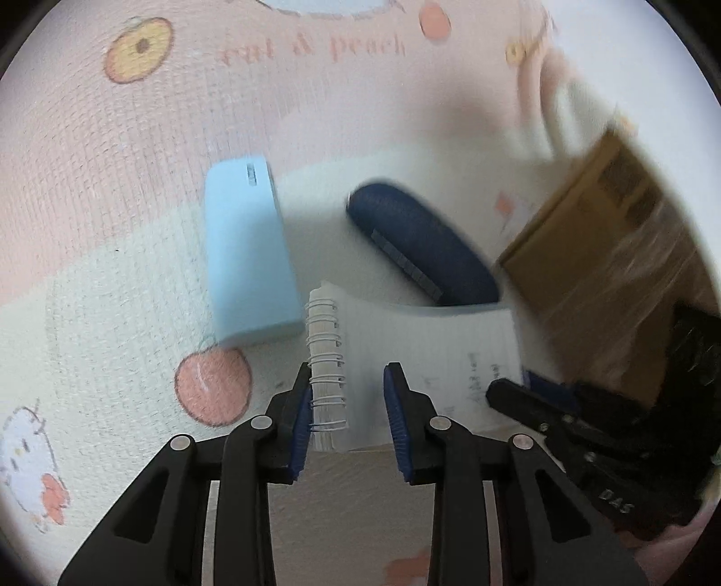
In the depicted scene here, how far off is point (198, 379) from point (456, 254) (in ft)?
0.667

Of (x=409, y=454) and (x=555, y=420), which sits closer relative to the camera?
(x=409, y=454)

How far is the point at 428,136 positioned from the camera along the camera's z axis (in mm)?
265

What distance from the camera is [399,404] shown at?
0.092 metres

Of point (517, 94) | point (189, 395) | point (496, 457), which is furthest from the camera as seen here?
point (517, 94)

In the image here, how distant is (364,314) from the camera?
0.456 feet

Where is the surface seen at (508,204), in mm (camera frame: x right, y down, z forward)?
(184, -118, 283)

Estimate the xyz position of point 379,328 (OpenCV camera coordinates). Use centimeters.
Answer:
(1.2, 1.4, 14.1)

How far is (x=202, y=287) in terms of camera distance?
0.575 feet

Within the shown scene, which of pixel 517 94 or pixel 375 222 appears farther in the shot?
pixel 517 94

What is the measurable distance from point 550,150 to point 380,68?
0.304m

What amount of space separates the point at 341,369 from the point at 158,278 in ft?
0.520

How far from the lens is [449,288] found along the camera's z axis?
197 millimetres

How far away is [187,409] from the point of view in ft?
0.472

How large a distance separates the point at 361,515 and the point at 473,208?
0.294 m

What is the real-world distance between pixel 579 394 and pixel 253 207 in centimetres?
27.6

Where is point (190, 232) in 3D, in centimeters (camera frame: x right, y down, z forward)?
(-13.2, -5.5, 18.7)

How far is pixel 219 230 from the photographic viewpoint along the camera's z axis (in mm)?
176

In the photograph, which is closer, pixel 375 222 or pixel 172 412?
pixel 172 412

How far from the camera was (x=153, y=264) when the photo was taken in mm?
173

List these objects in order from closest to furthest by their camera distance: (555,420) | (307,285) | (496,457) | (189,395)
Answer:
(496,457) → (555,420) → (189,395) → (307,285)

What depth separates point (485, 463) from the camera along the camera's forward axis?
0.211 feet

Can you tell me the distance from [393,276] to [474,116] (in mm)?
265
